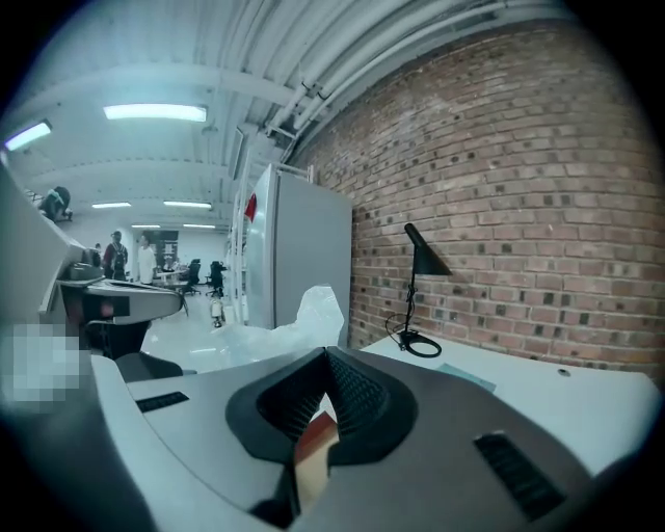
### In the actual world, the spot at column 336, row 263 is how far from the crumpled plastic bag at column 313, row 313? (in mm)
769 millimeters

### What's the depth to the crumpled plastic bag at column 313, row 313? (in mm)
133 millimeters

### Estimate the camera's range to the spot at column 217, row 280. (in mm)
4076 millimeters

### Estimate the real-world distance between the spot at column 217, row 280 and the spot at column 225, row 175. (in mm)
3017 millimeters

